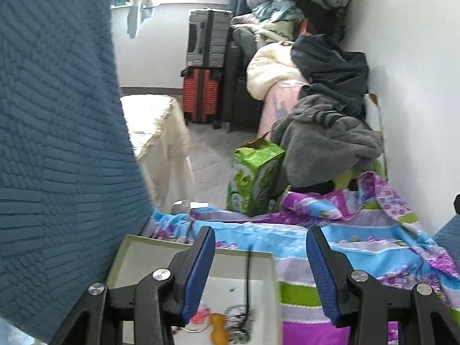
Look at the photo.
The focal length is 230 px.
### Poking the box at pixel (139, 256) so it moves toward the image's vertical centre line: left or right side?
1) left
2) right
1

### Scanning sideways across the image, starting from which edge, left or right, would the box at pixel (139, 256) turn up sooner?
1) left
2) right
1

